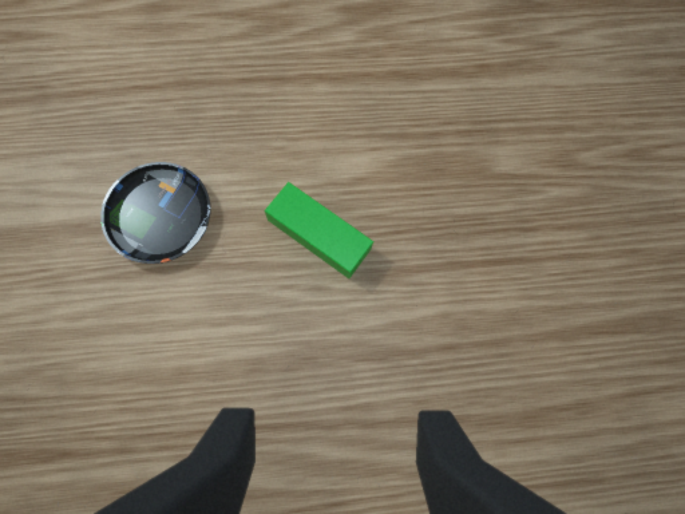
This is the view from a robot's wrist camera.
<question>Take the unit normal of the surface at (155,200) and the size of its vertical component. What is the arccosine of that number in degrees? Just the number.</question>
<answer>0</answer>
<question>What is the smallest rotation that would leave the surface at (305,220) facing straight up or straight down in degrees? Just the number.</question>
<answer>0</answer>
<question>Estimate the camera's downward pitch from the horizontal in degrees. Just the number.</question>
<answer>75</answer>
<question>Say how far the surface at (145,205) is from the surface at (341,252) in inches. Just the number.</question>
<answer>6</answer>
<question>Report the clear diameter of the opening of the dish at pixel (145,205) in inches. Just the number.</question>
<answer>3</answer>
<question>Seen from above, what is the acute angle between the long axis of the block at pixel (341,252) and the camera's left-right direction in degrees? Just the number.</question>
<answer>36</answer>
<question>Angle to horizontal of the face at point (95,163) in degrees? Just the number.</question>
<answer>0</answer>
